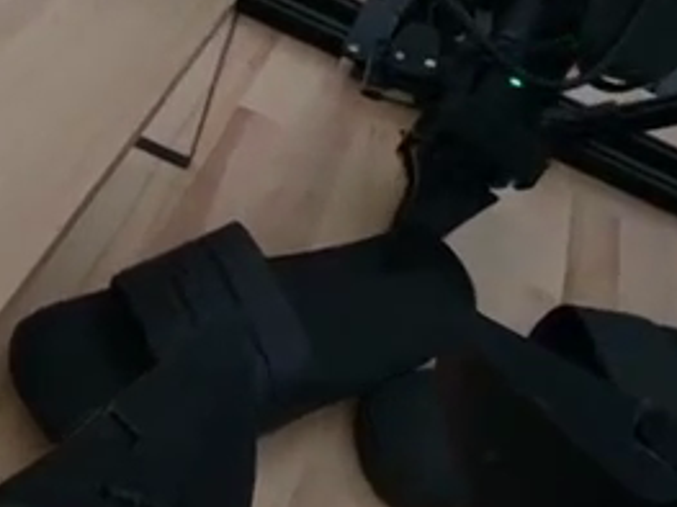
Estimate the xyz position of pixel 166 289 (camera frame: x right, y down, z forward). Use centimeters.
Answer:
(-9.3, 1.9, 44.3)

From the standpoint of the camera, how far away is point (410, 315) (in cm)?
52.6

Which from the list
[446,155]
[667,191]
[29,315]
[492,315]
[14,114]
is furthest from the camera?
[667,191]

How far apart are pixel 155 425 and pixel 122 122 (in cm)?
32.7

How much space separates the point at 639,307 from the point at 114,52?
1.470 feet

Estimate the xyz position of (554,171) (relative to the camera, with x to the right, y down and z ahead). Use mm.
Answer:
(186, -73, 741)

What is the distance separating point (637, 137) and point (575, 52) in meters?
0.343

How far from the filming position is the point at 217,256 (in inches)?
18.05

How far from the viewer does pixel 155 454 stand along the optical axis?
6.7 centimetres

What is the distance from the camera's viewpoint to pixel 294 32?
0.735 meters

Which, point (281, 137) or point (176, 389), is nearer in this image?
point (176, 389)

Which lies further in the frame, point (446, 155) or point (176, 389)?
point (446, 155)

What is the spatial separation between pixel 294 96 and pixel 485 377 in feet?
2.004

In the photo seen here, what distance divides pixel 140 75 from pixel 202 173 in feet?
0.610

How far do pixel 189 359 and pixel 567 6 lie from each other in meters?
0.425

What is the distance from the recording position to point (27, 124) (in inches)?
14.01

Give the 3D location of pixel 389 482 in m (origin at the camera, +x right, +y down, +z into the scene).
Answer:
(0.027, 0.125, 0.469)

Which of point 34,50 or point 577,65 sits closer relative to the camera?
point 34,50

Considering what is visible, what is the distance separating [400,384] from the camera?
0.505 metres

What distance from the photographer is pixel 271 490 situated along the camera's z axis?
1.498 ft

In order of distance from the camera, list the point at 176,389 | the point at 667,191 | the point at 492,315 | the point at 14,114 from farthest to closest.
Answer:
the point at 667,191, the point at 492,315, the point at 14,114, the point at 176,389

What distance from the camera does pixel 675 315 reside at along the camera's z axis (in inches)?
26.49

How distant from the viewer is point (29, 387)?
419 millimetres
